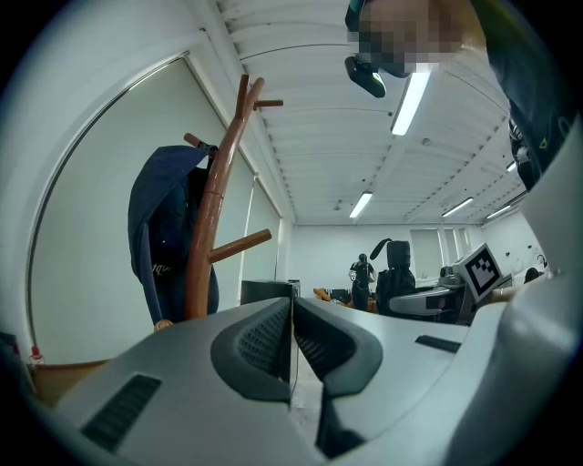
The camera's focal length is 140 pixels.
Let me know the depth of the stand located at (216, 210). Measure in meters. 0.18
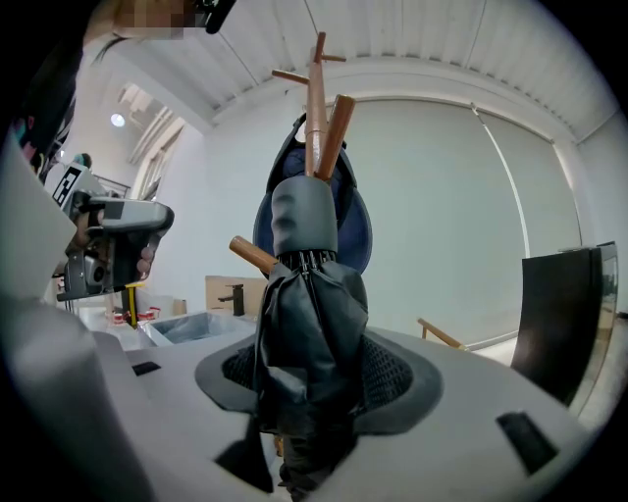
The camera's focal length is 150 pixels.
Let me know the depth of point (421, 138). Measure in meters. 0.85
